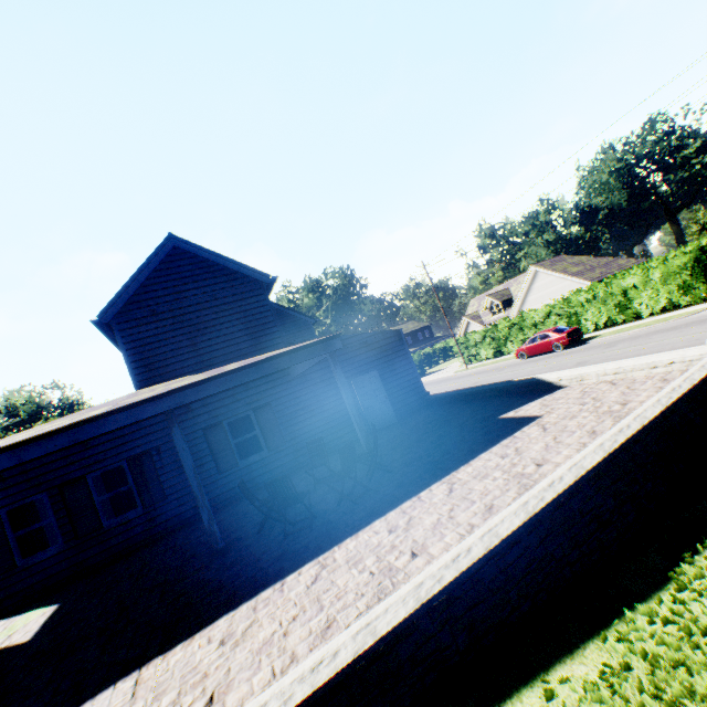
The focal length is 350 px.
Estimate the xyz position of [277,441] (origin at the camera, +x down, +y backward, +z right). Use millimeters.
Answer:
(3146, -12664, -2711)

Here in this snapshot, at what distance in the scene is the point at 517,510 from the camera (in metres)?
3.86

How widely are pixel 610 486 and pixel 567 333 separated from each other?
74.8 ft

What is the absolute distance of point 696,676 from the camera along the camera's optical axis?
7.98ft

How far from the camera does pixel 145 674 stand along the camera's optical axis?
4188mm

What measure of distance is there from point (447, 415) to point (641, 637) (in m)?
8.55

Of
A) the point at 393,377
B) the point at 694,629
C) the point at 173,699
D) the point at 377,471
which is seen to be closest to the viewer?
the point at 694,629

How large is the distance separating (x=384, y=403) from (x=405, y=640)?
436 inches

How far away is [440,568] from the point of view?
134 inches

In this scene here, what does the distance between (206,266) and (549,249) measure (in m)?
85.0

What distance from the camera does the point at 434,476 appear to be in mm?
6727

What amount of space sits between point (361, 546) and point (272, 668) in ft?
6.44

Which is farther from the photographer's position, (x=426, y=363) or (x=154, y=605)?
(x=426, y=363)

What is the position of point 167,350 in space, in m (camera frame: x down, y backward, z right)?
(-0.09, -11.95, -6.29)

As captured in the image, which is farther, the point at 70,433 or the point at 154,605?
the point at 70,433

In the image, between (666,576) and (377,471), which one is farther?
(377,471)

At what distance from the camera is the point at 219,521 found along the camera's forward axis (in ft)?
31.9

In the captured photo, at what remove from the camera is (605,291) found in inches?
976

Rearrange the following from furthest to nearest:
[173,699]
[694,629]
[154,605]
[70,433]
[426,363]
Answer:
[426,363], [70,433], [154,605], [173,699], [694,629]

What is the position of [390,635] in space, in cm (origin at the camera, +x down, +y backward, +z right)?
(237, -297, 31)

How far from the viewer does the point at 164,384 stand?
32.1 ft

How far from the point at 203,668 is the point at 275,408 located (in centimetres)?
923

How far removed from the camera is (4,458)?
6051 mm
